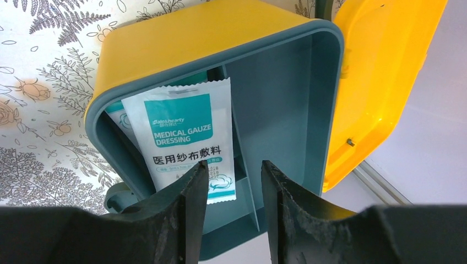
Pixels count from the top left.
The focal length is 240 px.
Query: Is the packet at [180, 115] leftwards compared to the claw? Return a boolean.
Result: true
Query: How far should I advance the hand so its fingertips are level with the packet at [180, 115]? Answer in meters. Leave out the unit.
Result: 0.017
